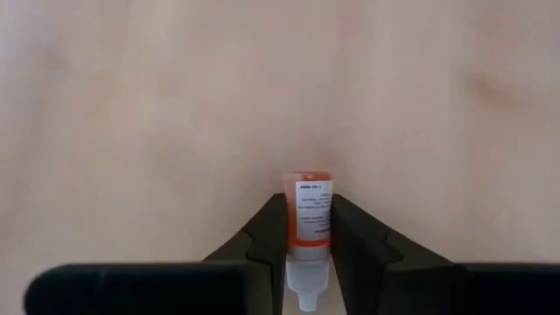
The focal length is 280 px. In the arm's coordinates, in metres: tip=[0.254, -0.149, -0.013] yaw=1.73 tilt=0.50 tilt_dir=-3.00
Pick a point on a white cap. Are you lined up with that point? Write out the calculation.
White cap: at (306, 284)
Going straight down, the gripper lands at: (308, 209)
Offset right in the picture ≈ -0.001 m
Offset up in the picture ≈ -0.025 m
Picture right, in the arm's axes = (cos(yaw), sin(yaw)) = (cos(1.73), sin(1.73)) = (-0.159, 0.987)
Picture up, in the arm's axes = (-sin(yaw), cos(yaw)) = (-0.987, -0.159)
Move = offset right × picture right + offset up × picture up = -0.001 × (-0.159, 0.987) + (-0.025) × (-0.987, -0.159) = (0.025, 0.003) m
Target = tip + move = (0.254, -0.149) + (0.025, 0.003) = (0.279, -0.146) m
Length of the move = √(0.025² + 0.003²) = 0.025 m
Lined up (within 0.02 m)? 0.025 ≥ 0.02, so no
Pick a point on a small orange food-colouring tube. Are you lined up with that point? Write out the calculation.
Small orange food-colouring tube: at (308, 197)
Going straight down, the gripper lands at: (308, 209)
Offset right in the picture ≈ -0.001 m
Offset up in the picture ≈ 0.004 m
Picture right, in the arm's axes = (cos(yaw), sin(yaw)) = (cos(1.73), sin(1.73)) = (-0.159, 0.987)
Picture up, in the arm's axes = (-sin(yaw), cos(yaw)) = (-0.987, -0.159)
Move = offset right × picture right + offset up × picture up = -0.001 × (-0.159, 0.987) + 0.004 × (-0.987, -0.159) = (-0.004, -0.002) m
Target = tip + move = (0.254, -0.149) + (-0.004, -0.002) = (0.250, -0.151) m
Length of the move = √((-0.004)² + (-0.002)²) = 0.004 m
Lined up (within 0.02 m)? 0.004 < 0.02, so yes
